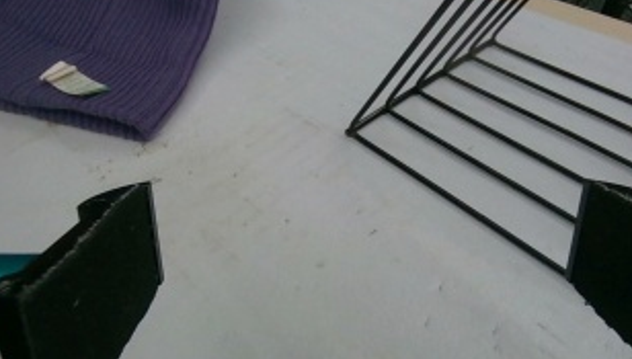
Q1. Report the point-to-point distance between the surface at (308,167) and the surface at (366,316). Use cm. Number only.
A1. 9.7

Q2. Report the point-to-point distance between the surface at (358,140) and the surface at (460,321). Use cm. Number only.
A2. 12.3

Q3. Report the point-to-point distance between the surface at (169,277) and the surface at (532,343). Use cm. Number only.
A3. 16.2

Q4. Checking: how far is the surface at (532,343) from my camera right now? Use cm. Number only.
A4. 18.3

